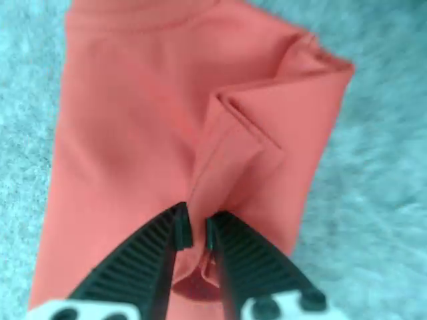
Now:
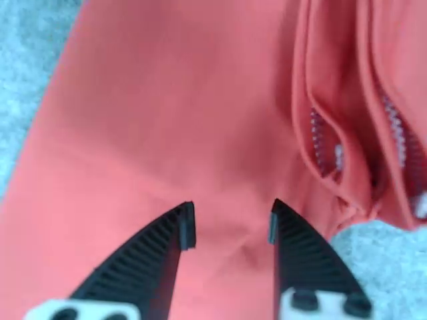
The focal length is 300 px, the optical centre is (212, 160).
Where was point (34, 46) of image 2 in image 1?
[27, 241]
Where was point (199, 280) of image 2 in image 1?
out of view
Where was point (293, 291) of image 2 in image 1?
on the gripper
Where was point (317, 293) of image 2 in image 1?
on the gripper
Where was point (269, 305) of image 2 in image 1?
out of view
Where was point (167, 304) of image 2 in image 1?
on the gripper
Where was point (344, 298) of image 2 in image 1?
on the gripper
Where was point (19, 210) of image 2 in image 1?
out of view
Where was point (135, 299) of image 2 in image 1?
on the gripper
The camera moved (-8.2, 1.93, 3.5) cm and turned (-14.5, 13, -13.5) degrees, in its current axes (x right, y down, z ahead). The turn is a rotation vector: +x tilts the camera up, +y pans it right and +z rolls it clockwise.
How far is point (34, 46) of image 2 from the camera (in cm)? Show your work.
Match in image 1: (27, 241)
Lens distortion: small
With the camera's turn undone = (27, 241) rotated by (14.5, -13, 13.5) degrees = (-87, 110)
Shift in x = -87 - 34 = -121 px
Pixels from centre = -87 - 212 = -299 px
Depth = (focal length * move right - pixels from centre * move ahead) / shift = (300 * (-8.2) - (-299) * 3.5) / (-121) = (-2460 - (-1046.5)) / (-121) = -1413.5 / (-121) = 11.7 cm
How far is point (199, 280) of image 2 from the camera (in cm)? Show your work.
Match in image 1: out of view, so can't triangulate
Depth by eye ≈ 16.4 cm
